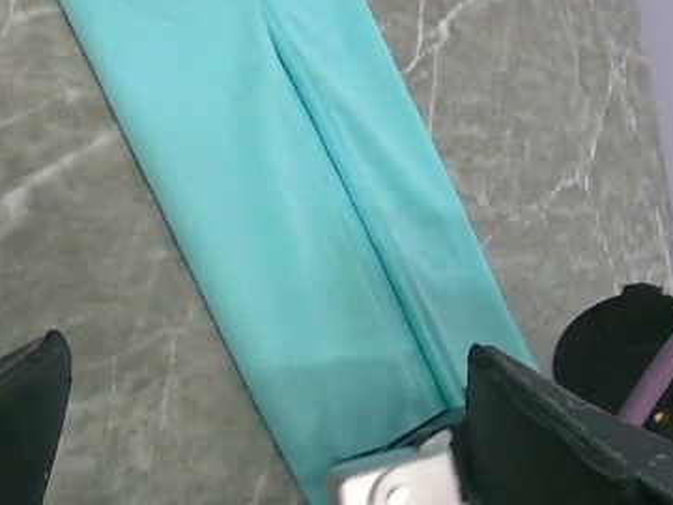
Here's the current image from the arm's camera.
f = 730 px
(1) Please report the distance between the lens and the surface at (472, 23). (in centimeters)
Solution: I'd say 62.1 centimeters.
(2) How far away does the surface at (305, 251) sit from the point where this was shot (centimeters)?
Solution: Close to 44.7 centimeters.
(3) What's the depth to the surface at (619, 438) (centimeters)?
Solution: The depth is 9.7 centimeters.
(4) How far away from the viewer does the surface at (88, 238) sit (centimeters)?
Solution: Its depth is about 35.6 centimeters.
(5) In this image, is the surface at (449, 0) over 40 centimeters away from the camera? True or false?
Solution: True
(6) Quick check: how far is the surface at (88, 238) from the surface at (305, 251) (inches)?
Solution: Close to 5.4 inches.
